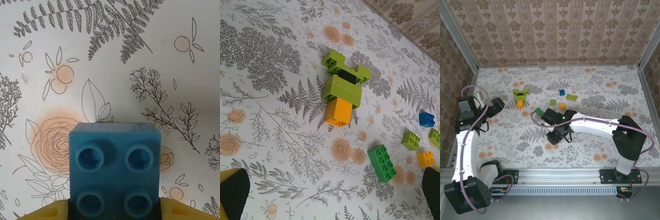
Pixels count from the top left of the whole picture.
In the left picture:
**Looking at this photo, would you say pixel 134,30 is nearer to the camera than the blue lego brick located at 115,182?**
no

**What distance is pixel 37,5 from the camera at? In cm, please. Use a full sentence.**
The depth of pixel 37,5 is 13.7 cm.

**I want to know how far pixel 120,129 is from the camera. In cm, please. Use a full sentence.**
The estimated depth of pixel 120,129 from the camera is 9.1 cm.

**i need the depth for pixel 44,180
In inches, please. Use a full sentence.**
From where the picture was taken, pixel 44,180 is about 6.1 in away.

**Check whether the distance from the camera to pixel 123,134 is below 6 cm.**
no

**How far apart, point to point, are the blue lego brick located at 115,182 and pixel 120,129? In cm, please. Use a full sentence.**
The straight-line distance between the blue lego brick located at 115,182 and pixel 120,129 is 1.9 cm.

